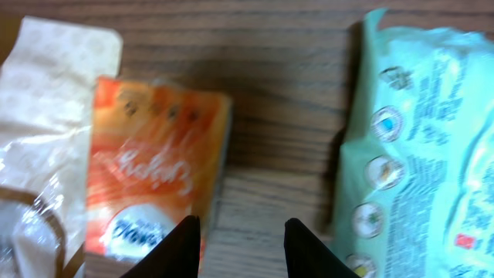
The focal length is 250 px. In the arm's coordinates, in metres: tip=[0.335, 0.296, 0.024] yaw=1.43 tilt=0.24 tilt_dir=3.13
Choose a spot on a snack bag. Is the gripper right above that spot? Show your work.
Snack bag: at (160, 127)
Going straight down, the gripper lands at: (246, 197)
Offset right in the picture ≈ -0.032 m
Offset up in the picture ≈ 0.038 m
Picture right, in the arm's axes = (cos(yaw), sin(yaw)) = (cos(1.43), sin(1.43)) = (0.140, 0.990)
Picture up, in the arm's axes = (-sin(yaw), cos(yaw)) = (-0.990, 0.140)
Move = offset right * picture right + offset up * picture up = -0.032 * (0.140, 0.990) + 0.038 * (-0.990, 0.140) = (-0.042, -0.026) m
Target = tip + move = (0.335, 0.296) + (-0.042, -0.026) = (0.293, 0.270) m
Distance to move = sqrt((-0.042)^2 + (-0.026)^2) = 0.049 m
Lined up (within 0.02 m)? 0.049 >= 0.02, so no
